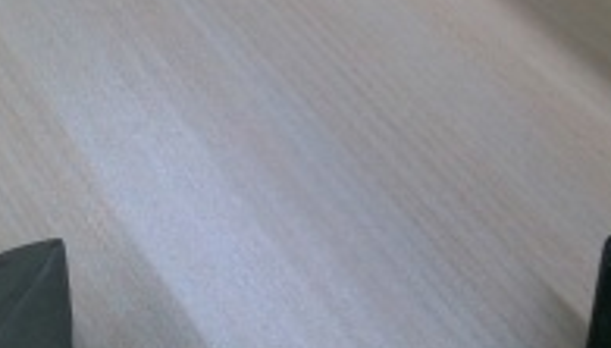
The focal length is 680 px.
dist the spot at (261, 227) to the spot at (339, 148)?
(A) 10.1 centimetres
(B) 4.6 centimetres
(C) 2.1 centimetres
C
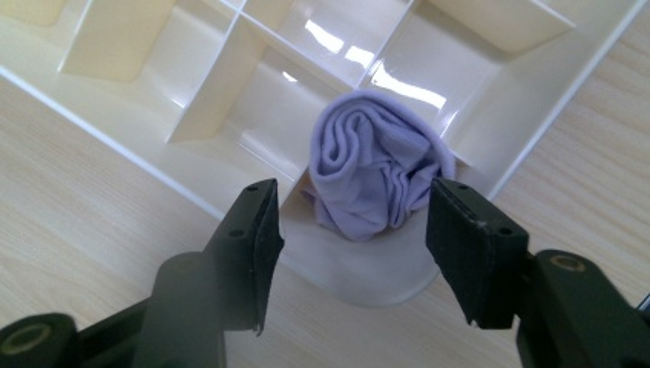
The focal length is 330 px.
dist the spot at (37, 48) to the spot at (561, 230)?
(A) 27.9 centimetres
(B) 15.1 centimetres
A
